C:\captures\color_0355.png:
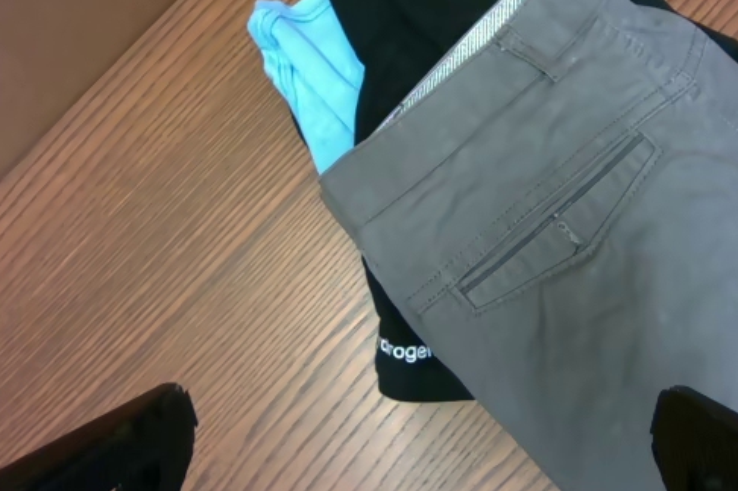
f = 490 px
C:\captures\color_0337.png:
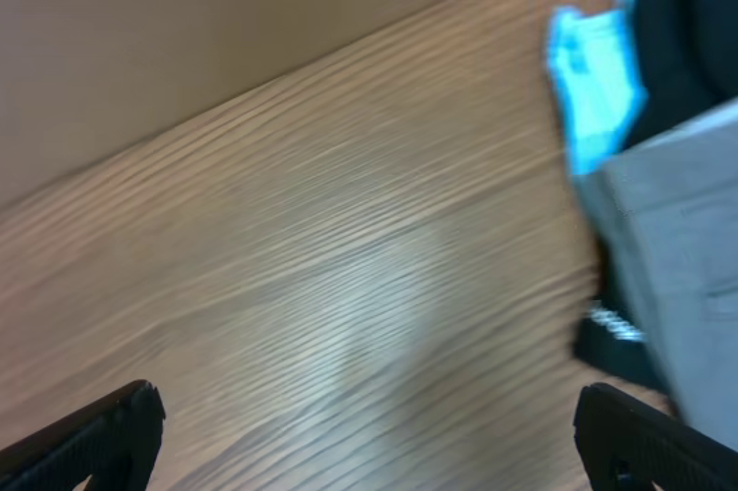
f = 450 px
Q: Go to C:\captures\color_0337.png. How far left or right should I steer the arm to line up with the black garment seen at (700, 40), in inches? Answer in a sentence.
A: The left-right offset of the black garment seen at (700, 40) with respect to the end effector is 9.6 inches to the right.
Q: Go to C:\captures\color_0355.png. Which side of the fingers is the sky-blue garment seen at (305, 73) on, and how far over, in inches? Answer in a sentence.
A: To line the gripper up with the sky-blue garment seen at (305, 73), it needs to move 3.1 inches to the left.
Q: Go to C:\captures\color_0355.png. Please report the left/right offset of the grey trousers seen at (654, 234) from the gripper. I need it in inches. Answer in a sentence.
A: The side-to-side move that centers the gripper on the grey trousers seen at (654, 234) is 4.7 inches to the right.
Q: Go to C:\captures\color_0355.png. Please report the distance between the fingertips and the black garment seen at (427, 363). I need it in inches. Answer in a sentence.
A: The distance from the fingertips to the black garment seen at (427, 363) is 7.6 inches.
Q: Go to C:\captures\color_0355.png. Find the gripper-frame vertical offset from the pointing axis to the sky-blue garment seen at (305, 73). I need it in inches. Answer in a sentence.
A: In the wrist camera image, the vertical offset of the sky-blue garment seen at (305, 73) from the gripper's pointing line is 1.3 inches up.
